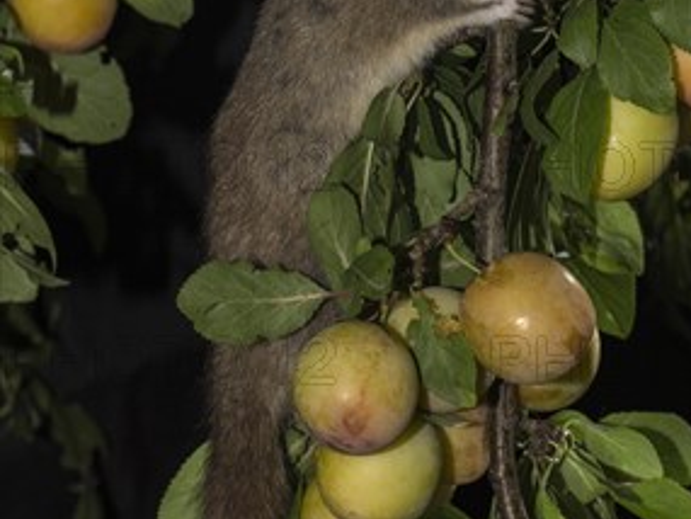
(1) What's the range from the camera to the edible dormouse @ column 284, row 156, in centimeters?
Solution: roughly 91 cm
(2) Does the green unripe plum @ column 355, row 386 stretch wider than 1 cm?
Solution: yes
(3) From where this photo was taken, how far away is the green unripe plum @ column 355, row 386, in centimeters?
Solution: roughly 75 cm
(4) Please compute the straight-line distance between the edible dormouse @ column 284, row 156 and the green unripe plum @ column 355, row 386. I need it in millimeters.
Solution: roughly 169 mm
